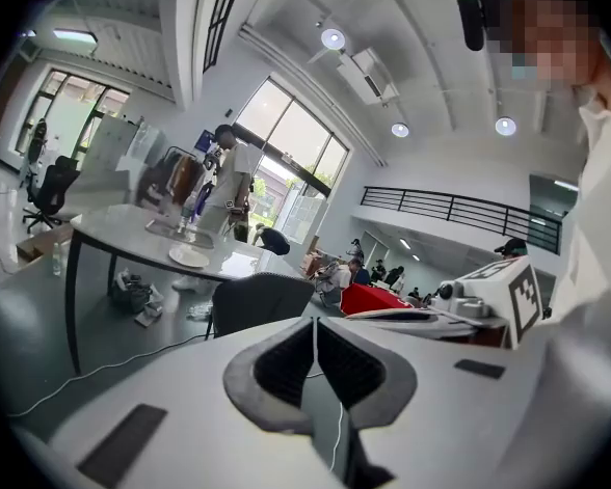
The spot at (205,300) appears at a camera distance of 1.41 meters.
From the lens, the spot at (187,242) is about 0.67 meters away.
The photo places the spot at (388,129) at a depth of 4.48 meters.
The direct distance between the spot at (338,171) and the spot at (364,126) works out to 1.96 meters.
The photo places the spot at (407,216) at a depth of 3.94 meters.
